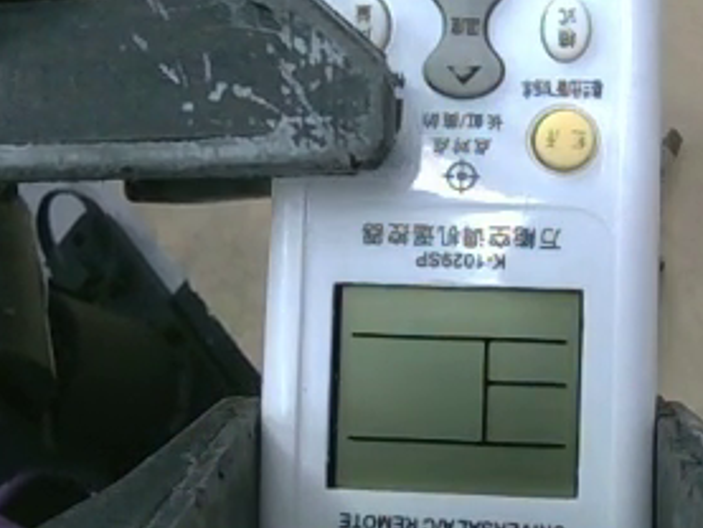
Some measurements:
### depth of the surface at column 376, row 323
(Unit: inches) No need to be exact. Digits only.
5

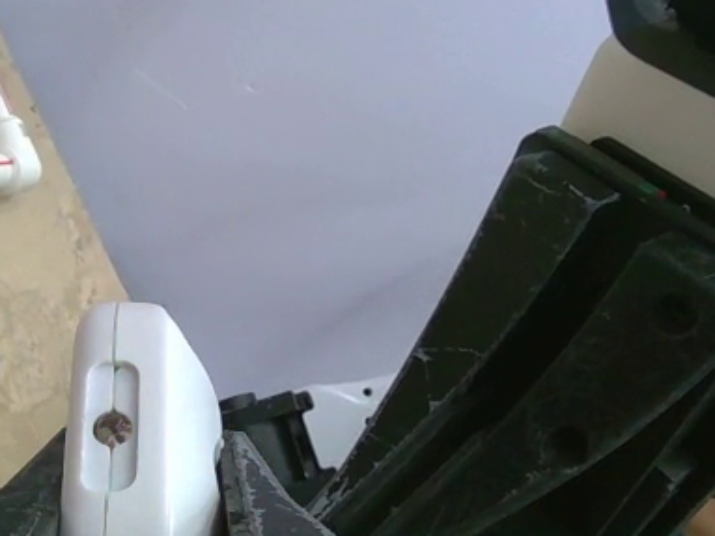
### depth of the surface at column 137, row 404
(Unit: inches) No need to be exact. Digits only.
4

